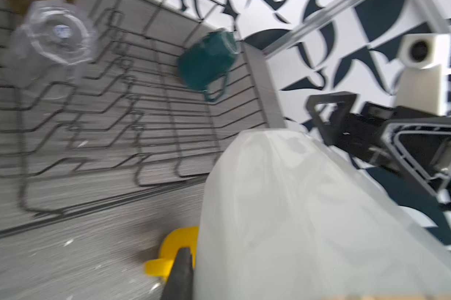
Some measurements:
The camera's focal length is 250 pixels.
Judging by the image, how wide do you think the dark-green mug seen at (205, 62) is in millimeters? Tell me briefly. Somewhere near 97 millimetres.
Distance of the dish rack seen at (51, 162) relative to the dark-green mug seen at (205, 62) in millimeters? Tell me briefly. Estimated: 293 millimetres.
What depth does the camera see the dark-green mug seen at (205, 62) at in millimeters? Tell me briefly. Approximately 461 millimetres.
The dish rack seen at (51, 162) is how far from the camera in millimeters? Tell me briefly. That's 307 millimetres.
